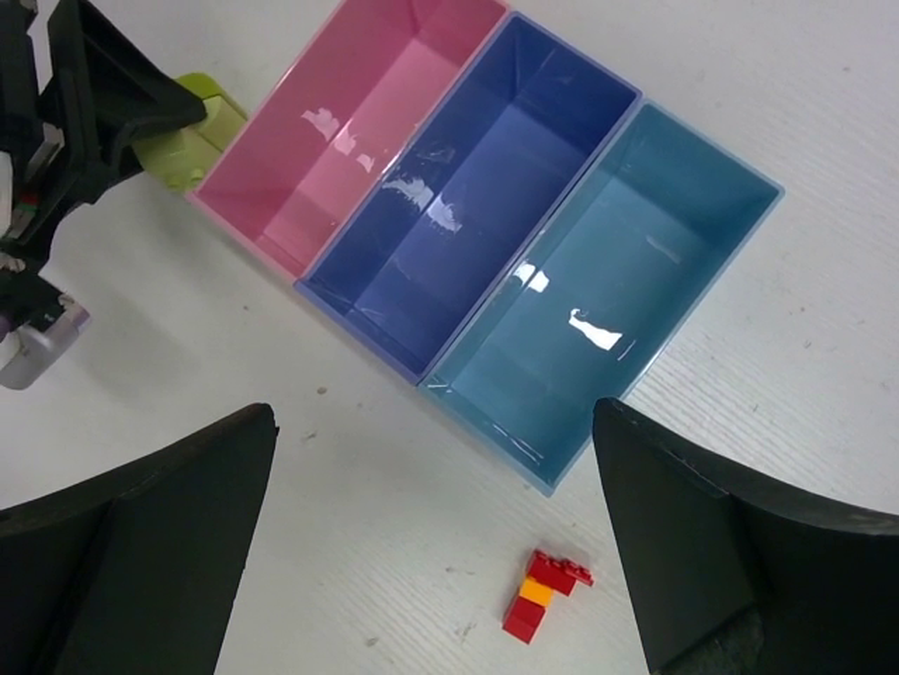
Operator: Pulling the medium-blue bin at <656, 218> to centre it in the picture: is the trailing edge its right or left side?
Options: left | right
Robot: right
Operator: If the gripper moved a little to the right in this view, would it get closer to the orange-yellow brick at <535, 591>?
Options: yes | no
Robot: yes
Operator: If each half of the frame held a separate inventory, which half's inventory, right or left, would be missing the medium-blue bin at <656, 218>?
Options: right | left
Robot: left
